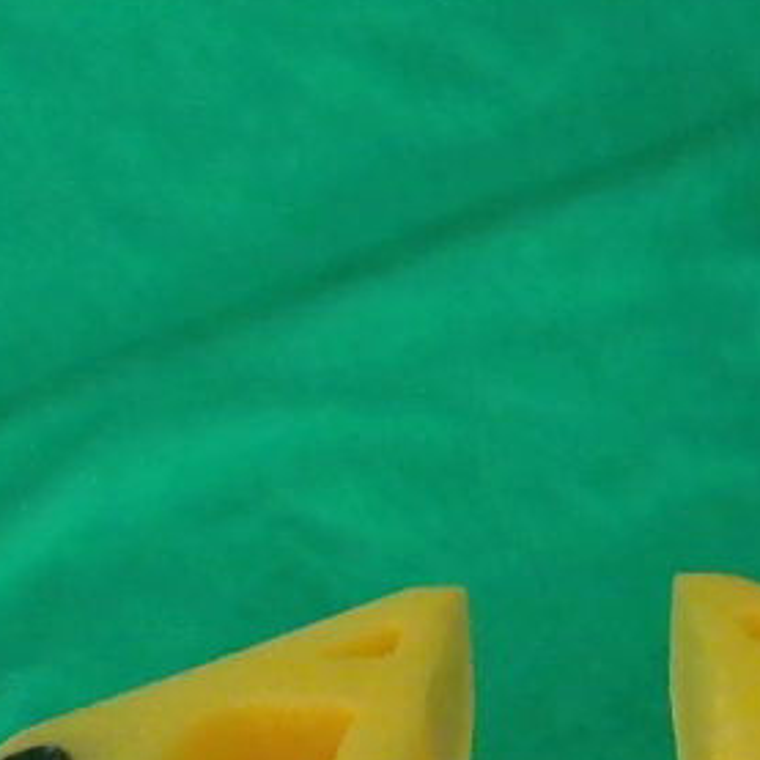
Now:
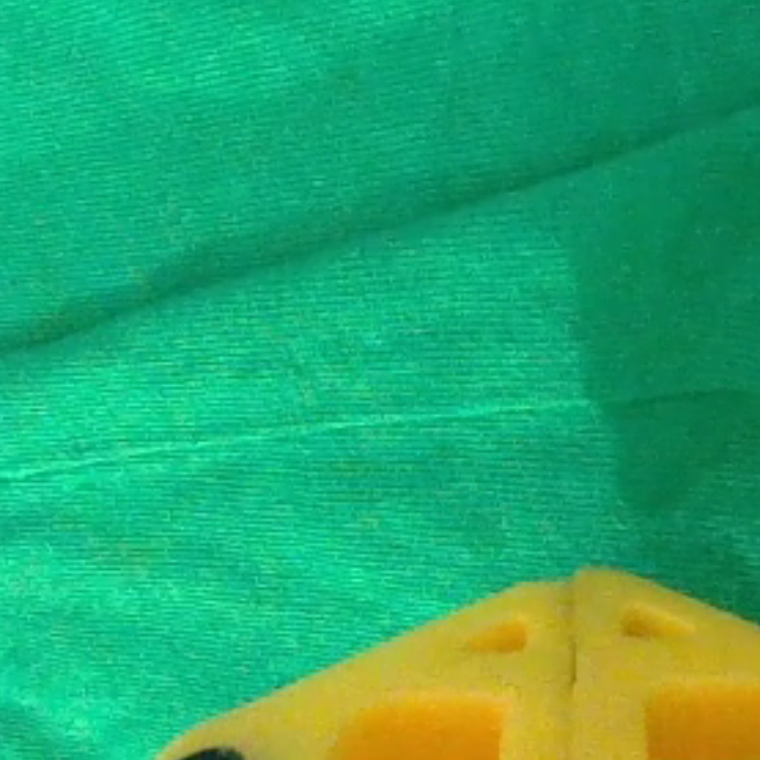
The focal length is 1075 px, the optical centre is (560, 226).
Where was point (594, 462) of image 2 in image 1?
[646, 316]
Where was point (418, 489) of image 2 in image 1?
[551, 342]
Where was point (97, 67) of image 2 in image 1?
[374, 125]
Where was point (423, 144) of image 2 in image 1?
[557, 158]
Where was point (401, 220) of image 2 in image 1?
[545, 198]
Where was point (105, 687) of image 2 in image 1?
[354, 489]
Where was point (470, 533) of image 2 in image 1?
[580, 363]
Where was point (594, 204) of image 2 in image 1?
[645, 182]
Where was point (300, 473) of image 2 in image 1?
[484, 340]
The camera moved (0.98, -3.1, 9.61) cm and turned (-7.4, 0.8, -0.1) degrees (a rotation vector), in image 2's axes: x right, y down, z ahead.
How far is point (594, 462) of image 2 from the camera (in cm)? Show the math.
Same point in image 1: (646, 316)
Lens distortion: small
Without the rotation = (646, 316) rotated by (7.4, -0.8, 0.1) degrees = (631, 177)
Parallax in y = 177 - 462 = -285 px
Pixels from centre = 177 - 226 = -49 px
Depth = (focal length · move down - pixels from centre · move ahead) / parallax = (1075 · (-3.1) - (-49) · 9.61) / (-285) = (-3332.5 - (-470.89)) / (-285) = -2861.61 / (-285) = 10.0 cm
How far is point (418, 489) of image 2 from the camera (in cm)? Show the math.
Same point in image 1: (551, 342)
Lens distortion: small
Without the rotation = (551, 342) rotated by (7.4, -0.8, 0.1) degrees = (536, 203)
Parallax in y = 203 - 489 = -286 px
Pixels from centre = 203 - 226 = -23 px
Depth = (focal length · move down - pixels from centre · move ahead) / parallax = (1075 · (-3.1) - (-23) · 9.61) / (-286) = (-3332.5 - (-221.03)) / (-286) = -3111.47 / (-286) = 10.9 cm
